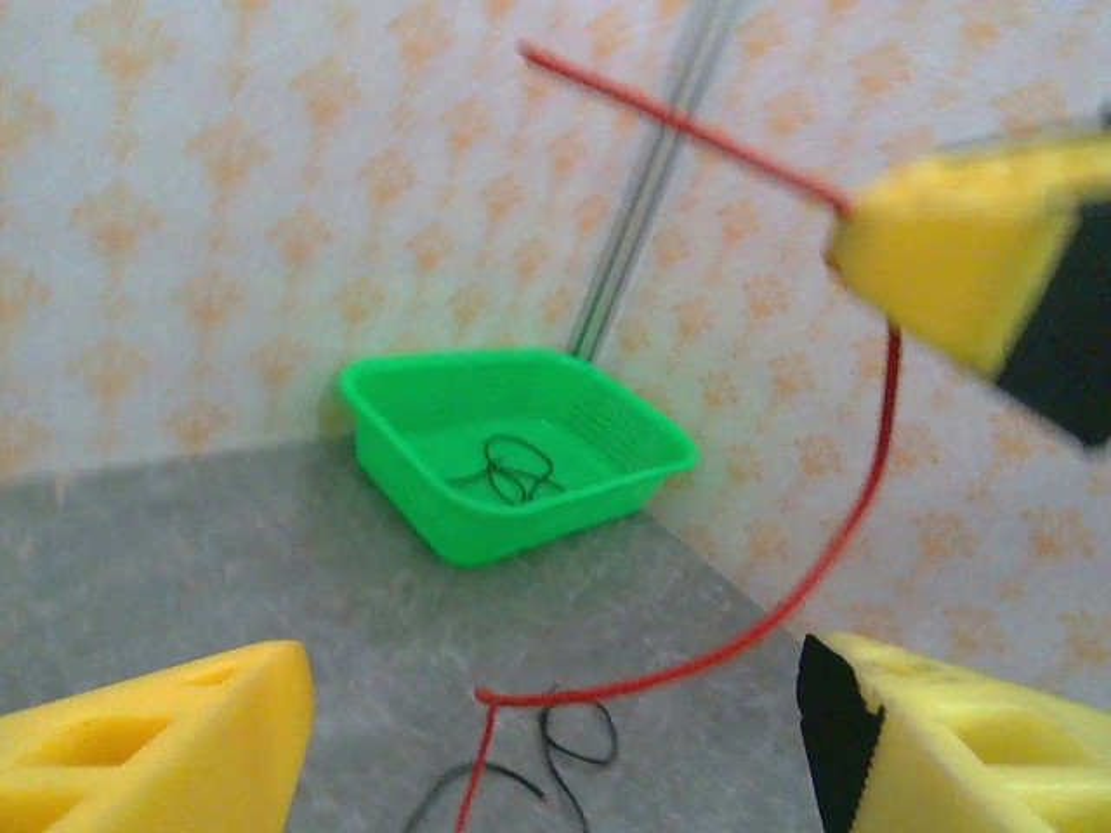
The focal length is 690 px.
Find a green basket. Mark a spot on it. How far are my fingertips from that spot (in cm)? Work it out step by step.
Where the fingertips would meet: at (555, 670), depth ≈ 9.4 cm
Green basket: at (438, 415), depth ≈ 80.2 cm
Forward = object depth − fingertip depth = 80.2 − 9.4 = 70.8 cm
Right of the fingertips ≈ -12.9 cm
Down from the fingertips ≈ -3.8 cm
Straight-line distance = √(forward² + right² + down²) = √(70.8² + (-12.9)² + (-3.8)²) = 72.1 cm
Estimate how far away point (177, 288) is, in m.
0.554
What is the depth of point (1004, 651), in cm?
63.9
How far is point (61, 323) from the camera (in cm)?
51.0
